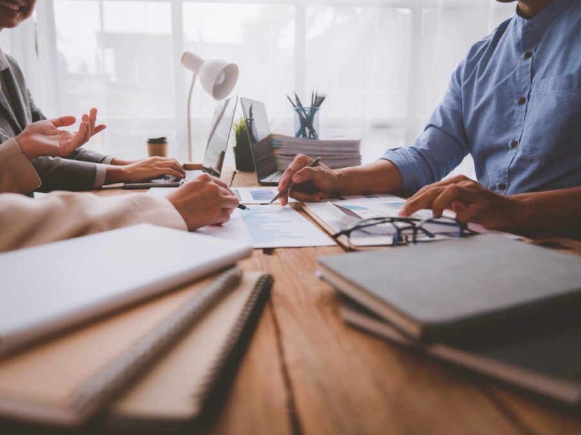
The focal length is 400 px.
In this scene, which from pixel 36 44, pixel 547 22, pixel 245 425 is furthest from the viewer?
pixel 36 44

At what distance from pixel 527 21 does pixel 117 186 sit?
1415 millimetres

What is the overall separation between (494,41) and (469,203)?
0.88 meters

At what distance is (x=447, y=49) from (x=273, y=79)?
1261 millimetres

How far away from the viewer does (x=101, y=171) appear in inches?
54.5

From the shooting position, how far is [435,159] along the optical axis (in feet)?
4.39

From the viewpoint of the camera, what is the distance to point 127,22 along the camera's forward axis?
98.5 inches

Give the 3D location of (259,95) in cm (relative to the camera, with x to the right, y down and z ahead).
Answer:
(-21, -84, 273)

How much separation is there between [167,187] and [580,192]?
1116 millimetres

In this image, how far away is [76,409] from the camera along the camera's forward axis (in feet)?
0.70

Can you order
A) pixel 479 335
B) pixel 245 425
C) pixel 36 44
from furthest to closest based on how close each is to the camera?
1. pixel 36 44
2. pixel 479 335
3. pixel 245 425

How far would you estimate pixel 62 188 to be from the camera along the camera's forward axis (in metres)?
1.38

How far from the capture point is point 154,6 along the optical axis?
2.52 metres

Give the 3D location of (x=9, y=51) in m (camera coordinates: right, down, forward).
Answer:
(-1.75, -1.03, 2.40)

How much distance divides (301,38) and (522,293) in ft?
8.86

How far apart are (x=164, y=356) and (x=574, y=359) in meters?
0.30

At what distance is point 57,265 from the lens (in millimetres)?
378

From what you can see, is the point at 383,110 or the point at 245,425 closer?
the point at 245,425

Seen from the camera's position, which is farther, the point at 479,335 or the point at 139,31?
the point at 139,31

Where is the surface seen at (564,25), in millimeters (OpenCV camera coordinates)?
(779, -546, 1156)

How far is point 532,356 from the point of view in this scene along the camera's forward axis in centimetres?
30

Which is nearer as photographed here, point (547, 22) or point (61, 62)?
point (547, 22)

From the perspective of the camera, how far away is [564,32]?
1.15 m
